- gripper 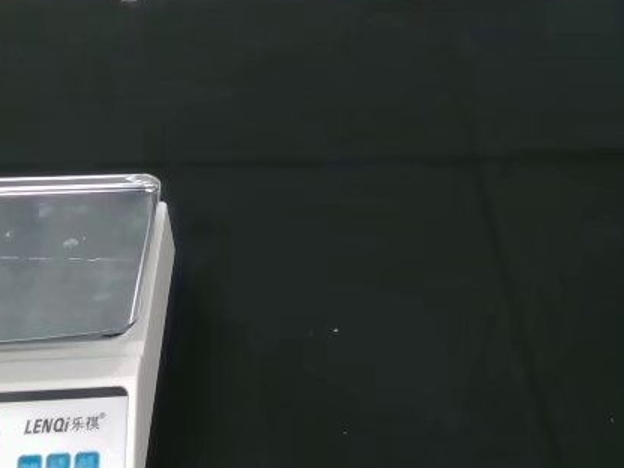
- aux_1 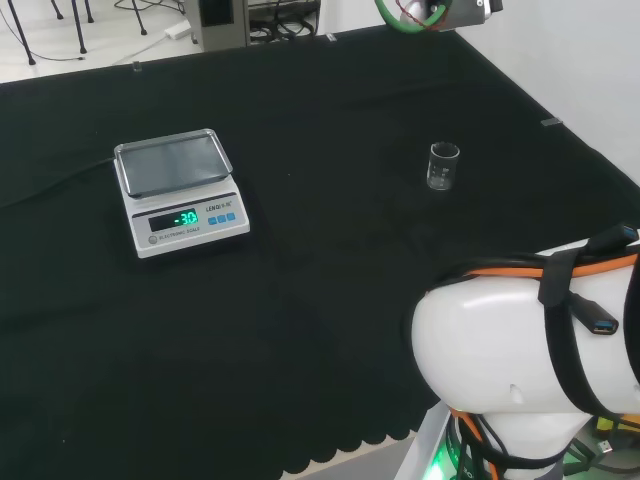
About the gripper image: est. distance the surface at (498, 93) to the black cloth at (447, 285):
26.6 cm
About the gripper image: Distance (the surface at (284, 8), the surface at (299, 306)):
44.2 cm
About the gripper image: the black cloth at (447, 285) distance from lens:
68.4 cm
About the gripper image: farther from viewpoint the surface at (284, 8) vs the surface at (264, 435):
the surface at (284, 8)
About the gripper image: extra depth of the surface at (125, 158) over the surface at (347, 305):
12.9 cm
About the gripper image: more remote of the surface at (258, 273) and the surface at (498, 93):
the surface at (498, 93)
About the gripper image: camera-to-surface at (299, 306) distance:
67.0 cm
